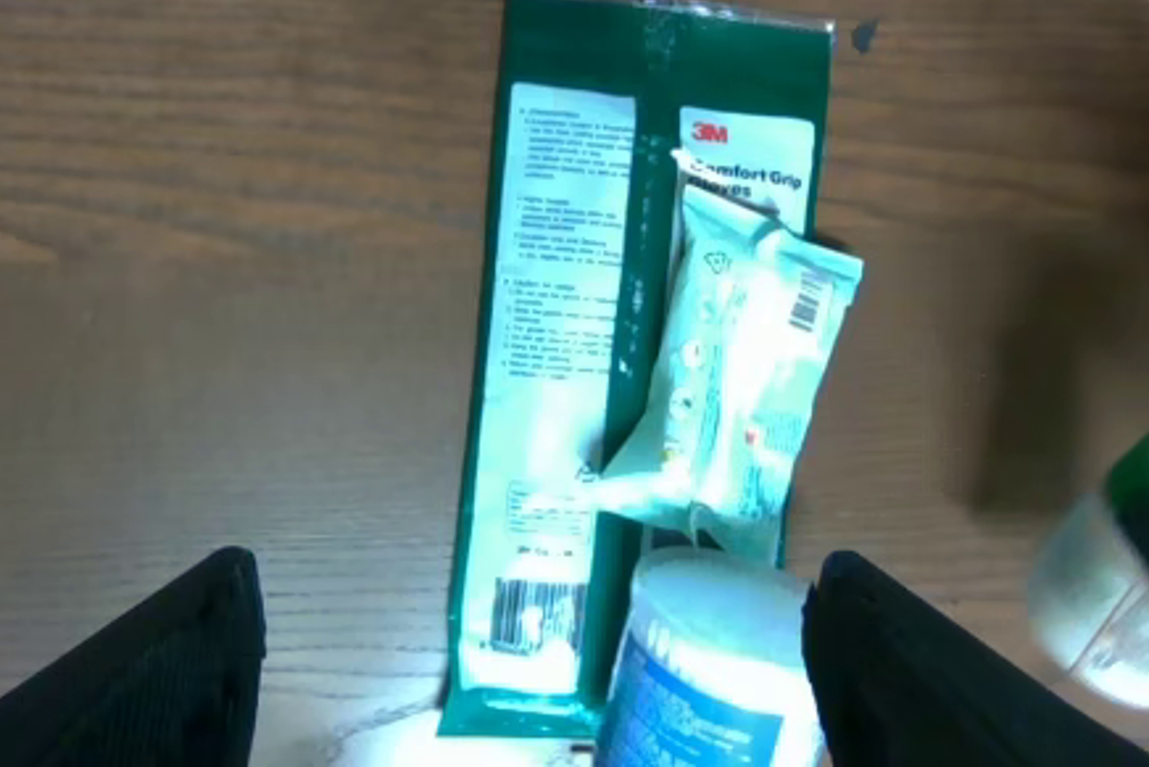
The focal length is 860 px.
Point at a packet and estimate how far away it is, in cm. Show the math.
Position in the image: (765, 288)
Edge pixels: (685, 530), (777, 224)
Span in pixels = sqrt((777 - 685)^2 + (530 - 224)^2) = 320 px
Real span ≈ 12.4 cm
Depth = focal length * real span / span in pixels = 860 * 12.4 / 320 = 33.3 cm
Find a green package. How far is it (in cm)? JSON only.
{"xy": [636, 77], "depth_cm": 35.2}
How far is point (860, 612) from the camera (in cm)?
8.2
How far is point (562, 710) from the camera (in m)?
0.342
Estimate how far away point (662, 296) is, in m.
0.346
